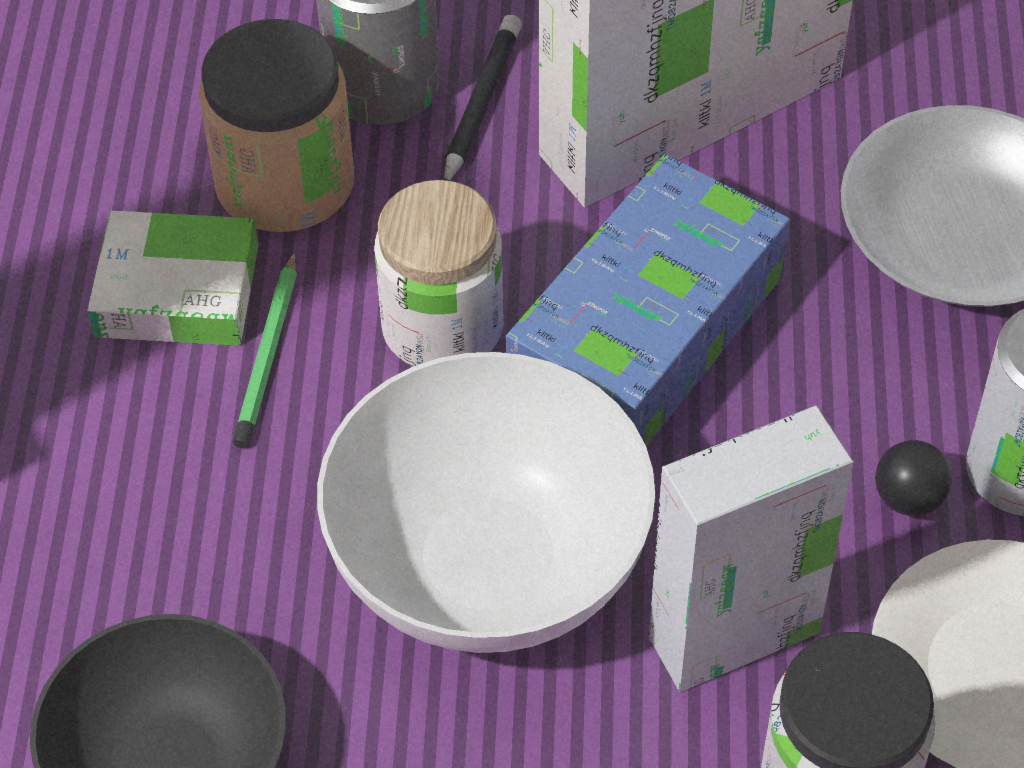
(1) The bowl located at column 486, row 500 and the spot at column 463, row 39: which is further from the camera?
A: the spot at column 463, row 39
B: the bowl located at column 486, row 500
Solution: A: the spot at column 463, row 39
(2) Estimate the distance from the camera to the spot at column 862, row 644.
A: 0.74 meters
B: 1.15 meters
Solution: B: 1.15 meters
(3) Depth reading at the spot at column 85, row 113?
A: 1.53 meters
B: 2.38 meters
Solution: A: 1.53 meters
